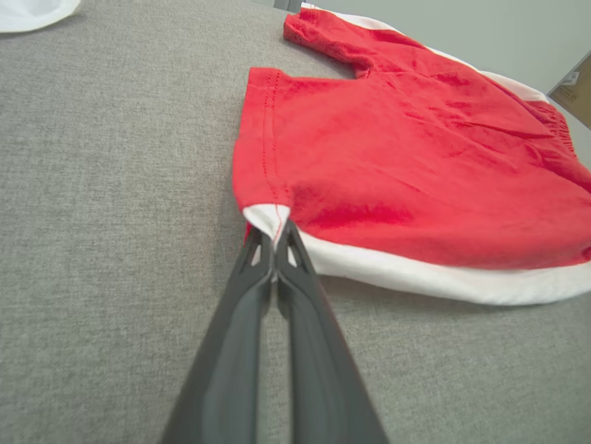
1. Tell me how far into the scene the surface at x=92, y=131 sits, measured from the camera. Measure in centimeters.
12.4
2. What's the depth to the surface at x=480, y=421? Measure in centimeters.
12.8
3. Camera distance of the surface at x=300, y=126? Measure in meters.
0.174
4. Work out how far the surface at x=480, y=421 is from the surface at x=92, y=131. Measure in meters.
0.207
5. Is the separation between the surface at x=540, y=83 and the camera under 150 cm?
Yes.
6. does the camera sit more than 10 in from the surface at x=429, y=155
No.
